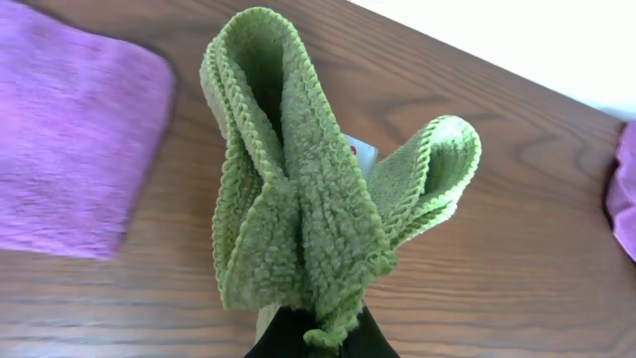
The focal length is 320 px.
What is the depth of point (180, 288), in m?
0.205
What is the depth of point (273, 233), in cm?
7.2
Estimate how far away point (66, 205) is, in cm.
16.4
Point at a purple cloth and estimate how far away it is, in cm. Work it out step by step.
Location: (86, 85)
Endpoints: (86, 33), (86, 257)
Apparent span = 257 - 33 = 224 px
Actual span ≈ 12.5 cm
Distance = focal length · actual span / apparent span = 320 · 12.5 / 224 = 17.9 cm
